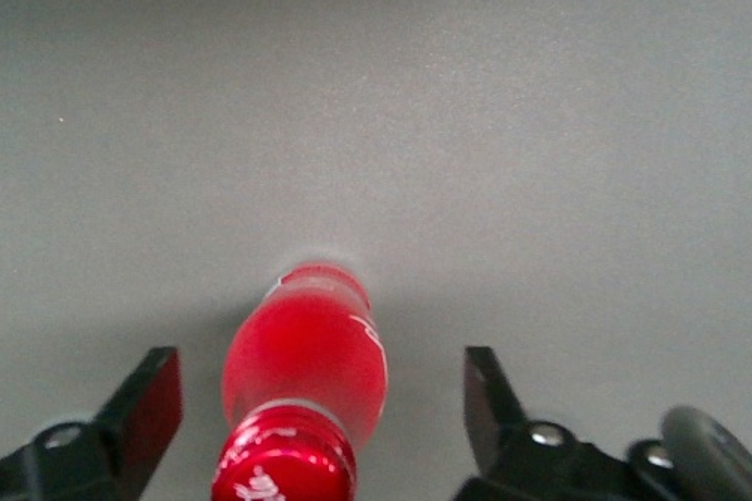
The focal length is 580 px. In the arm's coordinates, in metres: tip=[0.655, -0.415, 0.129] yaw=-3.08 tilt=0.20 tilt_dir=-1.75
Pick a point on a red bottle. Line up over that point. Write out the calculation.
Red bottle: at (302, 382)
Where the gripper would land: (314, 364)
Error right in the image ≈ -0.003 m
Error up in the image ≈ 0.000 m
Image right, in the arm's axes = (cos(yaw), sin(yaw)) = (cos(-3.08), sin(-3.08)) = (-0.998, -0.062)
Image up, in the arm's axes = (-sin(yaw), cos(yaw)) = (0.062, -0.998)
Move = error right × image right + error up × image up = -0.003 × (-0.998, -0.062) + 0.000 × (0.062, -0.998) = (0.003, 0.000) m
New position = tip + move = (0.655, -0.415) + (0.003, 0.000) = (0.658, -0.415) m
Distance to move = √(0.003² + 0.000²) = 0.003 m
Already lined up (within 0.02 m)? 0.003 < 0.02, so yes
